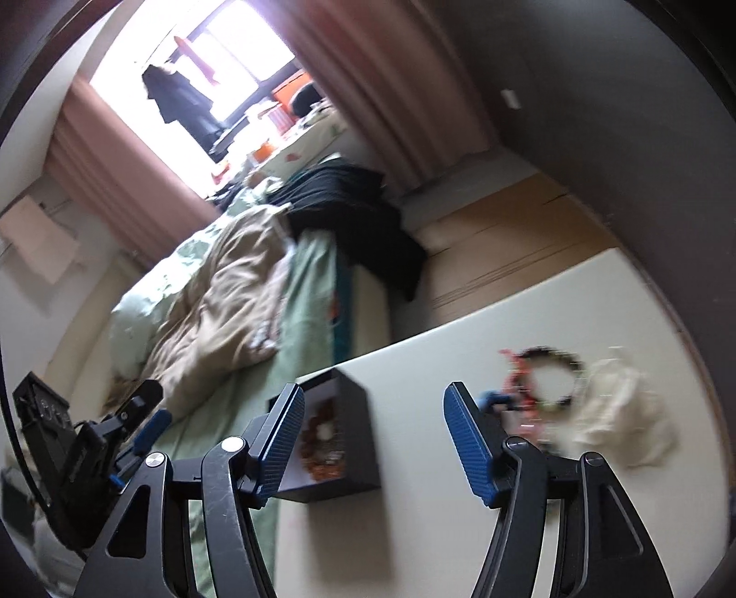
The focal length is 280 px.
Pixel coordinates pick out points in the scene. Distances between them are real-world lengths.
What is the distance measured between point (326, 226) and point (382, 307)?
11.68 inches

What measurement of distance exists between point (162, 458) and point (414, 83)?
1552mm

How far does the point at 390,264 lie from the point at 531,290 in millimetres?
716

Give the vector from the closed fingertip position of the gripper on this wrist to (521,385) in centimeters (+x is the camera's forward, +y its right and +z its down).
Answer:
(8.2, 12.5, 2.2)

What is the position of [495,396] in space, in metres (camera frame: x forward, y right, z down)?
(0.198, 0.095, 0.061)

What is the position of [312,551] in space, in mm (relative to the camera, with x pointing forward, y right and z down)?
(215, -62, 243)

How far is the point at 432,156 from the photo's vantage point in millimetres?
1339

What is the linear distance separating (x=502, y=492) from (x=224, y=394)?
541 millimetres

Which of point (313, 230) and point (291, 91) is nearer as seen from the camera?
point (313, 230)

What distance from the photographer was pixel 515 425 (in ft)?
0.603

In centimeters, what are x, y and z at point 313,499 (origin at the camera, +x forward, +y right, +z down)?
(24.6, -6.1, 19.0)

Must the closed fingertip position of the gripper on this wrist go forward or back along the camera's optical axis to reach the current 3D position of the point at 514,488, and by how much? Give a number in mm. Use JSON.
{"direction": "back", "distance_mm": 71}

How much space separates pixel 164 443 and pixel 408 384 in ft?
2.297

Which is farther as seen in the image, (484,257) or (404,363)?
(484,257)

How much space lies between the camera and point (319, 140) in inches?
53.16

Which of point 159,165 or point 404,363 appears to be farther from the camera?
point 159,165

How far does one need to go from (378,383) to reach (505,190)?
115.9cm

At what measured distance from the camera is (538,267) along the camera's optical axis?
30.48 inches

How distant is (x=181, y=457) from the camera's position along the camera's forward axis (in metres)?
0.459

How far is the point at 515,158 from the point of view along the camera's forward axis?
1168mm

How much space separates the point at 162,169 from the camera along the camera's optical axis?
4.120 ft

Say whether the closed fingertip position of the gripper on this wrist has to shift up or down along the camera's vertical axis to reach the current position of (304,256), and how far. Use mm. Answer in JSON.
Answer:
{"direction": "up", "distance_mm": 182}

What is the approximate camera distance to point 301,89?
4.120ft

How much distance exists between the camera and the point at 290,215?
2.408 feet

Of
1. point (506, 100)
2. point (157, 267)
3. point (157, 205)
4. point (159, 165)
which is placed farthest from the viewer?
point (157, 205)

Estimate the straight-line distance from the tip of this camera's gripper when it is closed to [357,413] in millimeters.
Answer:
147

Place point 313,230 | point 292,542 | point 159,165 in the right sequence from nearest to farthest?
point 292,542 < point 313,230 < point 159,165
